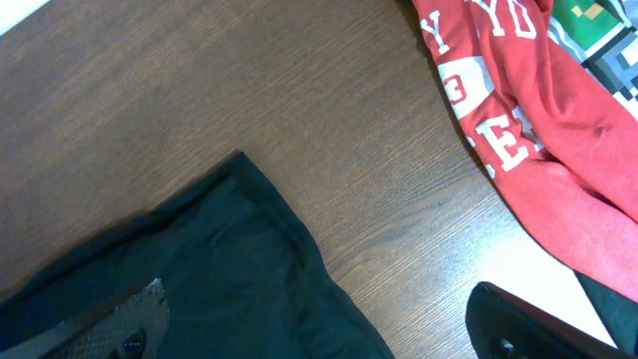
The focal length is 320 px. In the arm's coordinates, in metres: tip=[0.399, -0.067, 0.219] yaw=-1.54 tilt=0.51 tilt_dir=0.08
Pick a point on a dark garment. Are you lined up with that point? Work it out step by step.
Dark garment: pixel (260, 305)
Where the gripper would land: (323, 233)
Offset right in the image ~ -0.062 m
Offset up in the image ~ -0.071 m
Image right, in the arm's axes = (cos(yaw), sin(yaw)) = (cos(-1.54), sin(-1.54)) = (0.031, -1.000)
Image up, in the arm's axes = (-sin(yaw), cos(yaw)) = (1.000, 0.031)
Move = offset right * image right + offset up * image up = -0.062 * (0.031, -1.000) + (-0.071) * (1.000, 0.031) = (-0.073, 0.060) m
Goal = tip + move = (0.399, -0.067) + (-0.073, 0.060) = (0.326, -0.007) m
Length of the move = sqrt((-0.073)**2 + 0.060**2) = 0.094 m
Lined up (within 0.02 m)? 0.094 >= 0.02, so no
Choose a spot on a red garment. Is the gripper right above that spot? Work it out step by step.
Red garment: pixel (565, 182)
Where the gripper would land: (323, 233)
Offset right in the image ~ 0.224 m
Offset up in the image ~ 0.049 m
Image right, in the arm's axes = (cos(yaw), sin(yaw)) = (cos(-1.54), sin(-1.54)) = (0.031, -1.000)
Image up, in the arm's axes = (-sin(yaw), cos(yaw)) = (1.000, 0.031)
Move = offset right * image right + offset up * image up = 0.224 * (0.031, -1.000) + 0.049 * (1.000, 0.031) = (0.056, -0.222) m
Goal = tip + move = (0.399, -0.067) + (0.056, -0.222) = (0.455, -0.289) m
Length of the move = sqrt(0.056**2 + (-0.222)**2) = 0.229 m
Lined up (within 0.02 m)? 0.229 >= 0.02, so no
